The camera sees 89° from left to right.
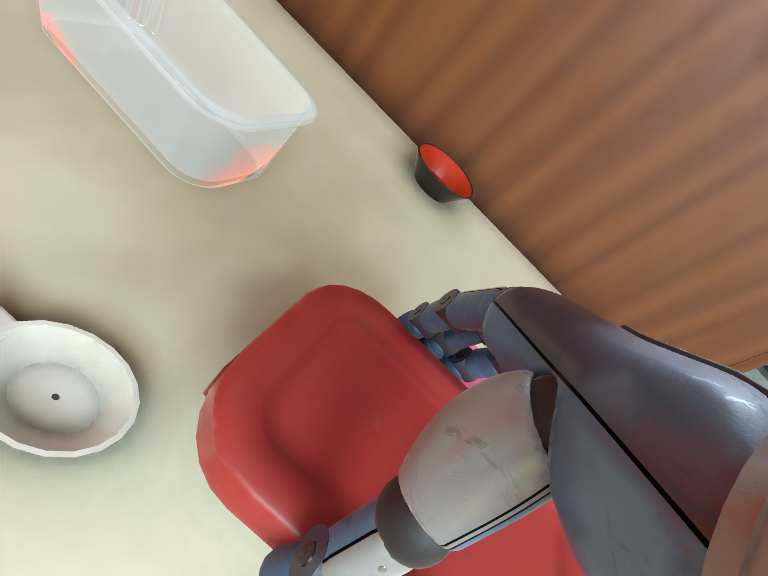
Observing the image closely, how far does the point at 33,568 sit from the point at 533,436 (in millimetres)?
147

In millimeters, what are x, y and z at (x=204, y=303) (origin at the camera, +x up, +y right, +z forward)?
(-8, -88, 192)

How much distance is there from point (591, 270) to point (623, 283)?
0.039 meters

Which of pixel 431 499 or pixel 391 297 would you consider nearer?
pixel 431 499

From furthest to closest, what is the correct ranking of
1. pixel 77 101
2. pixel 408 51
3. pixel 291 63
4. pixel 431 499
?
pixel 408 51 > pixel 291 63 > pixel 77 101 > pixel 431 499

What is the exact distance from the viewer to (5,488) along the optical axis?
11.9cm

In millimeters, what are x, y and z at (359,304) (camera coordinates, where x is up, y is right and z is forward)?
(-7, -11, 169)

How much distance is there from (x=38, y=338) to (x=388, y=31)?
44.7 centimetres

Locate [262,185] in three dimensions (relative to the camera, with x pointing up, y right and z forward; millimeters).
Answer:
(70, -82, 265)

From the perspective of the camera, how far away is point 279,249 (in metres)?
0.242

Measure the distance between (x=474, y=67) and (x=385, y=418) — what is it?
0.408 meters

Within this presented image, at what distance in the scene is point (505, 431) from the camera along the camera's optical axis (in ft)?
0.238

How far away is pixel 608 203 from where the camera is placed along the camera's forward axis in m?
0.435

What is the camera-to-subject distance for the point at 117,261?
0.582 ft

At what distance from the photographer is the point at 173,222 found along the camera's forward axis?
0.207 meters

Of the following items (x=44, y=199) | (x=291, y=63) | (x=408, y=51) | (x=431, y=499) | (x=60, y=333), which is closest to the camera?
(x=431, y=499)

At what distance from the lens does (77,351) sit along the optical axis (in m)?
0.143

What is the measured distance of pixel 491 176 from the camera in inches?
18.48

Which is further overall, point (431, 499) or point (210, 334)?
point (210, 334)

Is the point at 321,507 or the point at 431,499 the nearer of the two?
the point at 431,499

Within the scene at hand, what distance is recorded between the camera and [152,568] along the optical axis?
0.423 ft

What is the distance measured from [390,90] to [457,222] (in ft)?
0.608

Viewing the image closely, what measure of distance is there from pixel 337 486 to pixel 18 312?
13.4cm
